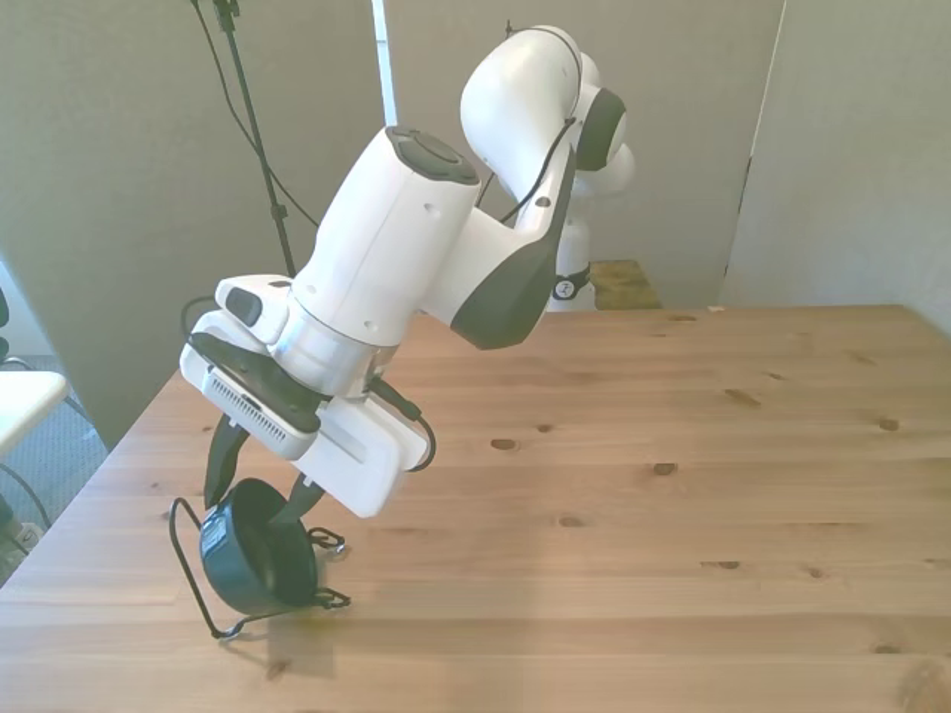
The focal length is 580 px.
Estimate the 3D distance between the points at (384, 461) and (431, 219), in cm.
17.1
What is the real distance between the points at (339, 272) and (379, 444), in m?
0.124
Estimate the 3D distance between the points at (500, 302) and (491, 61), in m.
0.288
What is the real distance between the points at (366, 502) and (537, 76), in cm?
43.4
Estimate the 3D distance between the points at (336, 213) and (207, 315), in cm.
14.2
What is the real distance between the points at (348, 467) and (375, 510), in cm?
3.7
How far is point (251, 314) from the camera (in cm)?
40.6
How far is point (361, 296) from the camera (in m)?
0.373
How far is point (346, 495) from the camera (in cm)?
42.6
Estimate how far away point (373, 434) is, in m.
0.409
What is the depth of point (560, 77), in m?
0.598
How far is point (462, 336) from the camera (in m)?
0.476
